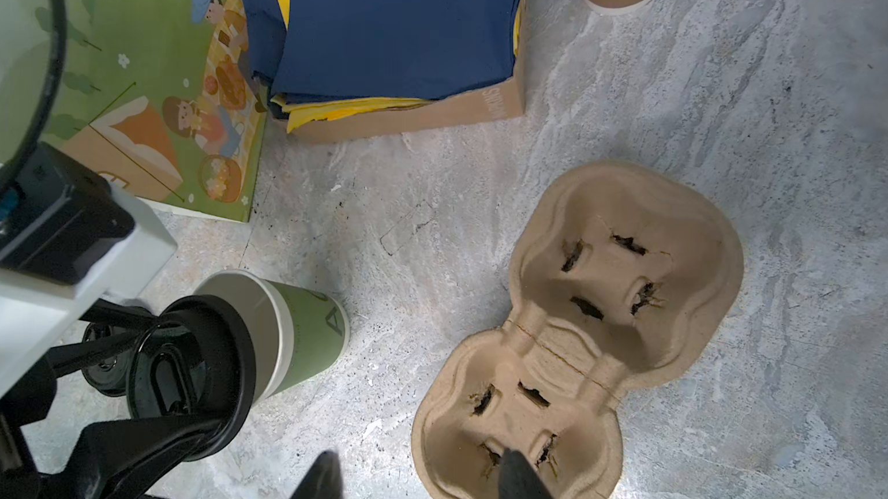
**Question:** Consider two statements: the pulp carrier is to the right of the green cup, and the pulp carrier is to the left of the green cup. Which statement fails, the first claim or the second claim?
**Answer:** the second claim

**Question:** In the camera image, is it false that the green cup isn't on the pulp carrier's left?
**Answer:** yes

